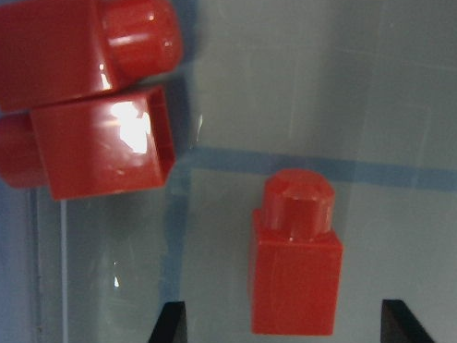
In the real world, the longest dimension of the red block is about 6.2 cm.
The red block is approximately 3.2 cm in width.
